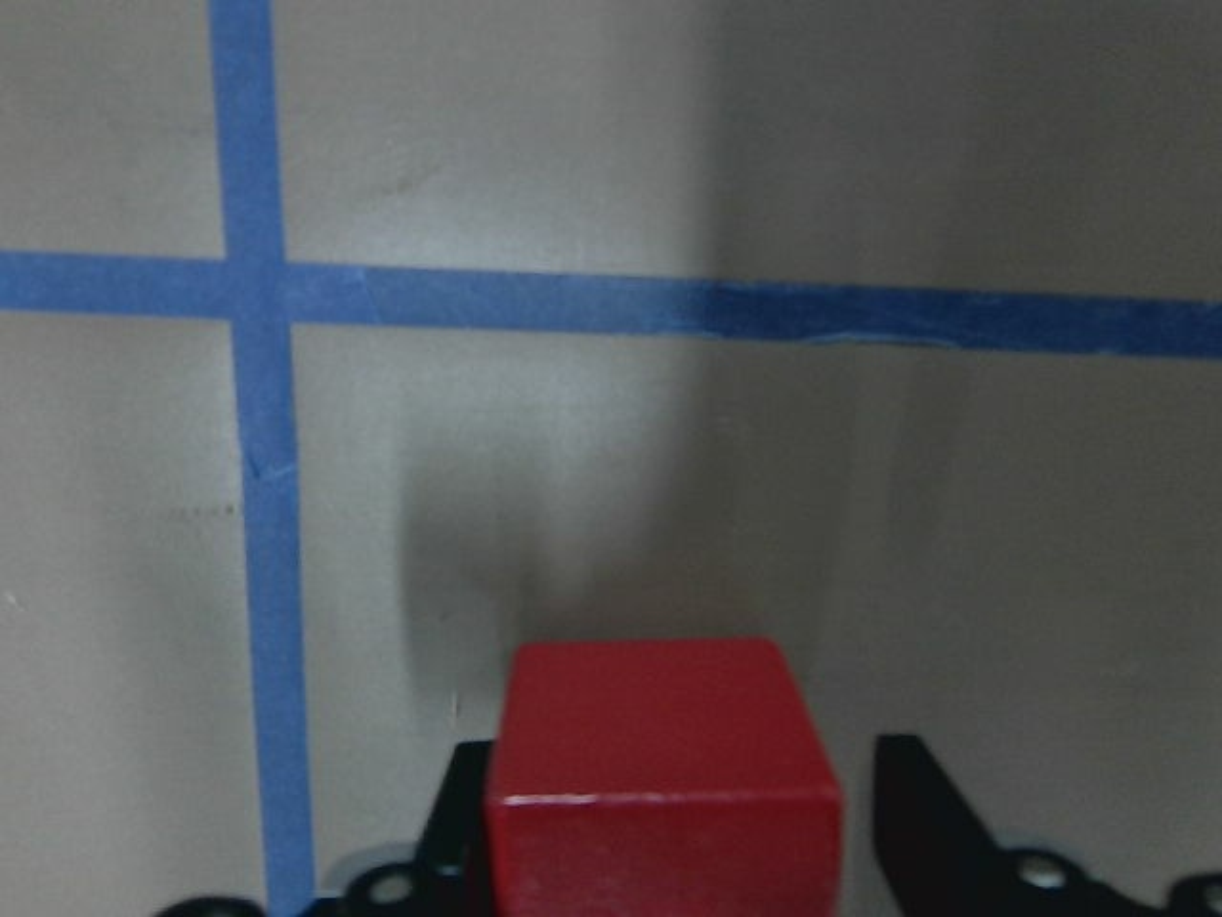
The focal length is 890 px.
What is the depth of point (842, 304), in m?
0.150
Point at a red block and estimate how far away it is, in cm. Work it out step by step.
Position in the image: (663, 782)
Opposite edges: (489, 778), (833, 778)
Size in pixels = 833 - 489 = 344 px
Real size ~ 4.8 cm
Distance from the camera = focal length * real size / size in pixels = 890 * 4.8 / 344 = 12.4 cm
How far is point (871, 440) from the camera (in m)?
0.156
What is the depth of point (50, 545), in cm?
16.0
